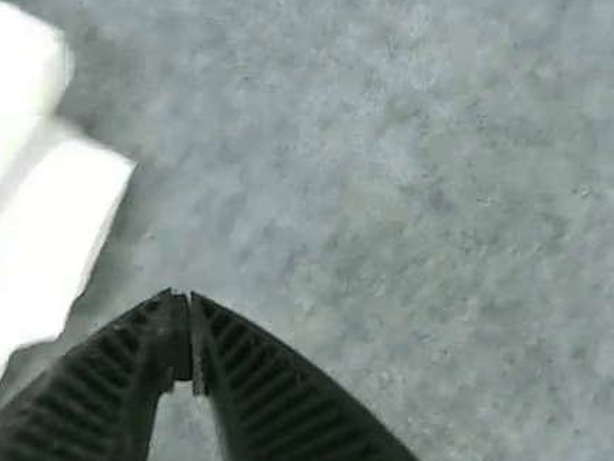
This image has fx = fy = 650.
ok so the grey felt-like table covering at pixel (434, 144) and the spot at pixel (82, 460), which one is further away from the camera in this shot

grey felt-like table covering at pixel (434, 144)

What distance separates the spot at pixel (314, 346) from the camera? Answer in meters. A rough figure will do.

0.23

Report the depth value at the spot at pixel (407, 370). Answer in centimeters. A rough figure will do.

25

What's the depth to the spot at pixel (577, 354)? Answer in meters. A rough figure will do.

0.28

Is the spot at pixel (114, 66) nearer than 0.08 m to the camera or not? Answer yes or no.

no

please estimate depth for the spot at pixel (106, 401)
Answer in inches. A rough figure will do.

4

